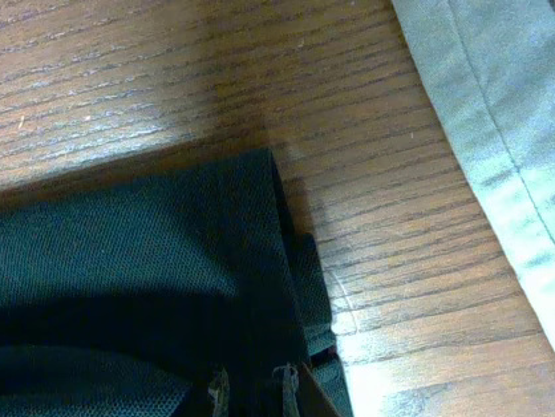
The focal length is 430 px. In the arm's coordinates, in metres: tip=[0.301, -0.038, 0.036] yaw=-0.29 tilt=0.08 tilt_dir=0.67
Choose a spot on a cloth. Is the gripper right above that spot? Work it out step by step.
Cloth: pixel (535, 67)
Spot straight below the gripper: (251, 308)
Gap right in the picture ≈ 0.074 m
Gap up in the picture ≈ 0.068 m
Picture right, in the arm's axes = (cos(yaw), sin(yaw)) = (cos(-0.29), sin(-0.29)) = (0.958, -0.286)
Picture up, in the arm's axes = (-sin(yaw), cos(yaw)) = (0.286, 0.958)
Move = gap right · picture right + gap up · picture up = 0.074 · (0.958, -0.286) + 0.068 · (0.286, 0.958) = (0.090, 0.044) m
Target = tip + move = (0.301, -0.038) + (0.090, 0.044) = (0.391, 0.006) m
Length of the move = √(0.090² + 0.044²) = 0.100 m
Lined up (within 0.02 m)? 0.100 ≥ 0.02, so no
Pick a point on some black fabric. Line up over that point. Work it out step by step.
Black fabric: pixel (37, 320)
Spot straight below the gripper: (251, 308)
Gap right in the picture ≈ -0.068 m
Gap up in the picture ≈ -0.008 m
Picture right, in the arm's axes = (cos(yaw), sin(yaw)) = (cos(-0.29), sin(-0.29)) = (0.958, -0.286)
Picture up, in the arm's axes = (-sin(yaw), cos(yaw)) = (0.286, 0.958)
Move = gap right · picture right + gap up · picture up = -0.068 · (0.958, -0.286) + (-0.008) · (0.286, 0.958) = (-0.067, 0.012) m
Target = tip + move = (0.301, -0.038) + (-0.067, 0.012) = (0.234, -0.026) m
Length of the move = √((-0.067)² + 0.012²) = 0.068 m
Lined up to begin with (within 0.02 m)? 0.068 ≥ 0.02, so no
